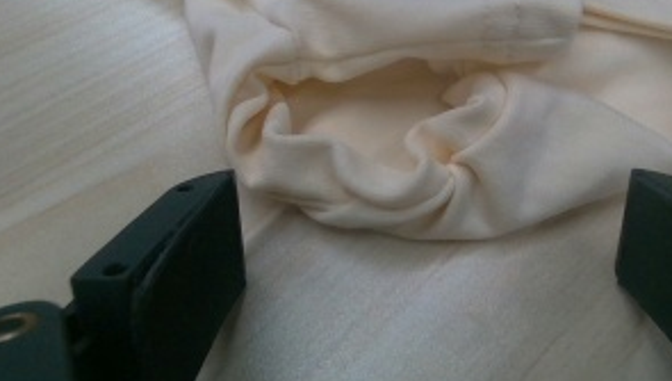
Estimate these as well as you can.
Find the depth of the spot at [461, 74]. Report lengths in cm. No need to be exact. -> roughly 11 centimetres
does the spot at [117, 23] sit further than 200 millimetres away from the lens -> no
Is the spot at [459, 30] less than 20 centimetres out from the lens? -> yes
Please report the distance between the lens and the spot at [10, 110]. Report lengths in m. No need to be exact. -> roughly 0.14 metres
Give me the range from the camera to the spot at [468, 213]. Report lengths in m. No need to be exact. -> roughly 0.10 metres
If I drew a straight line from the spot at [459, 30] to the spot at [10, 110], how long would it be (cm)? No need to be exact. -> roughly 12 centimetres
